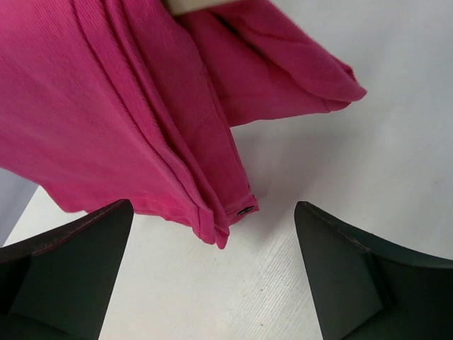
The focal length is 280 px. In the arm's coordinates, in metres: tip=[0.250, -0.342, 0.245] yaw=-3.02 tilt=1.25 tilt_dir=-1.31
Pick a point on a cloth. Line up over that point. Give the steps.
Cloth: pixel (158, 109)
Where the gripper would land: (291, 243)
Error right in the image ≈ -0.022 m
Error up in the image ≈ 0.051 m
Image right, in the arm's axes = (cos(yaw), sin(yaw)) = (cos(-3.02), sin(-3.02)) = (-0.993, -0.121)
Image up, in the arm's axes = (-sin(yaw), cos(yaw)) = (0.121, -0.993)
Move = error right · image right + error up · image up = -0.022 · (-0.993, -0.121) + 0.051 · (0.121, -0.993) = (0.028, -0.048) m
New position = tip + move = (0.250, -0.342) + (0.028, -0.048) = (0.278, -0.390) m
Distance to move = √(0.028² + (-0.048)²) = 0.056 m
Lined up before the move (within 0.02 m)? 0.056 ≥ 0.02, so no
